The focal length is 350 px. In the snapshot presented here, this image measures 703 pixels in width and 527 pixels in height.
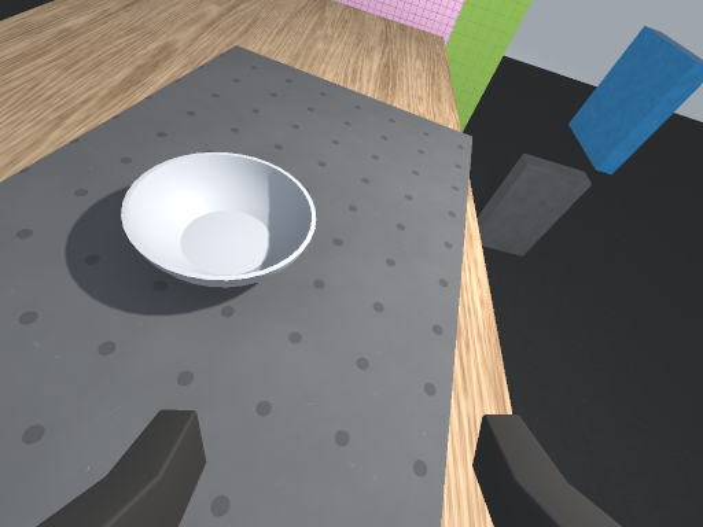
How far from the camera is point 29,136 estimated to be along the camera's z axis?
273 millimetres

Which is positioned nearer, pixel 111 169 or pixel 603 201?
pixel 111 169

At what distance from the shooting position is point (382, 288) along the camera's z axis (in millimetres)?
263

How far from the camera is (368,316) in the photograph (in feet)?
0.804

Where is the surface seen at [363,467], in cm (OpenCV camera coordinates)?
(0.6, 10.9, 18.5)

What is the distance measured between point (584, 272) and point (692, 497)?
998mm

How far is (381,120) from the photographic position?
429 mm

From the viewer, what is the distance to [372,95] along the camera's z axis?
46.8 cm

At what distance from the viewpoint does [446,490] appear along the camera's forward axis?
0.616 ft

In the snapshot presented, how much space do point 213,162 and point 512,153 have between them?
106.02 inches

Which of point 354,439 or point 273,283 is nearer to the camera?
point 354,439

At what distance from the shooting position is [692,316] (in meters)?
1.830

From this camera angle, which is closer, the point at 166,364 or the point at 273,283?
the point at 166,364

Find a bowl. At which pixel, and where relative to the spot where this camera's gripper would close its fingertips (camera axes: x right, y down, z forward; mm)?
[219, 218], offset (-97, -78, 176)

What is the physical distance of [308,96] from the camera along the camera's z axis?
42.1cm

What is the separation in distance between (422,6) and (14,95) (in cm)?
68.1

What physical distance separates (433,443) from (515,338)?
141.4 cm

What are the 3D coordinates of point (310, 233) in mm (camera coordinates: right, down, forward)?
(-27, -20, 229)
